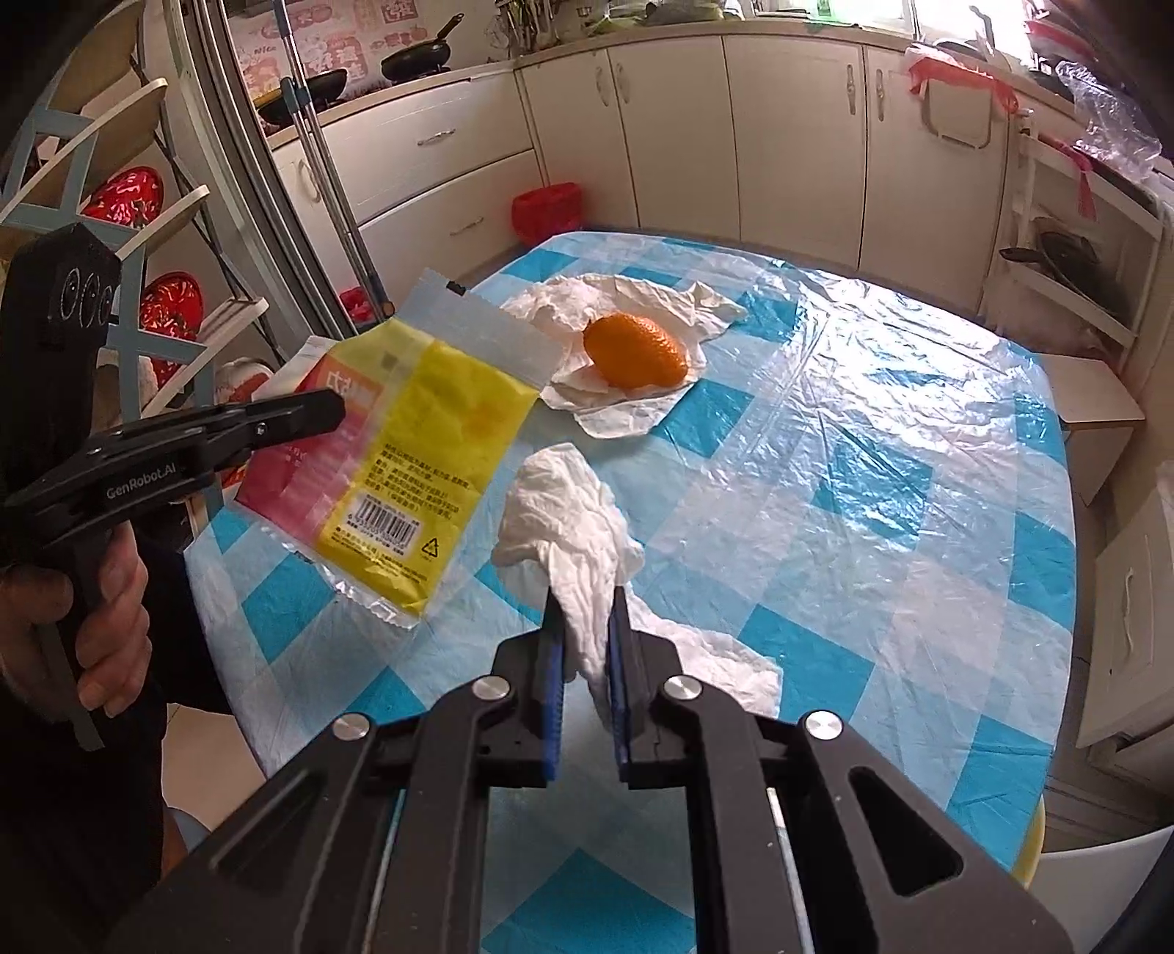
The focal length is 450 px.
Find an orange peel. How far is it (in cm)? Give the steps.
Position in the image: (636, 351)
Edges: (587, 353), (684, 347)
Apparent size = sqrt((684 - 587)**2 + (353 - 347)**2) = 97 px
Real size ~ 5.6 cm
Distance from the camera = focal length * real size / apparent size = 450 * 5.6 / 97 = 26.0 cm
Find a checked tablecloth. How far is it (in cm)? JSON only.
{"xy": [843, 660], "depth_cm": 14.1}
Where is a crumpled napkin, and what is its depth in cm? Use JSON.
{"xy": [624, 418], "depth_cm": 23.4}
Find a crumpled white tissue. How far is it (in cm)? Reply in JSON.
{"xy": [565, 514], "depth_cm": 11.6}
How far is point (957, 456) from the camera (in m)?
0.182
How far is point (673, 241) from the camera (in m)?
0.381
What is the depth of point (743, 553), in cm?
17.9
